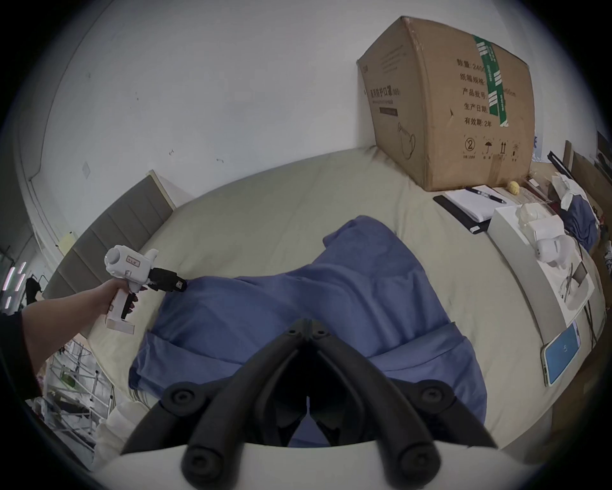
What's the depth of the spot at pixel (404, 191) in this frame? Roughly 0.454 m.
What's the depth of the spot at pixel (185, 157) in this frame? Roughly 0.945 m.
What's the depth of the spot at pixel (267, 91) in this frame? Roughly 0.708 m.
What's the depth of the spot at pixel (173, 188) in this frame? Roughly 1.098 m.
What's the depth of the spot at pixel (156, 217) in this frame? Roughly 0.999 m.
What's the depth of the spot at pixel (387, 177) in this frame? Roughly 0.539 m.
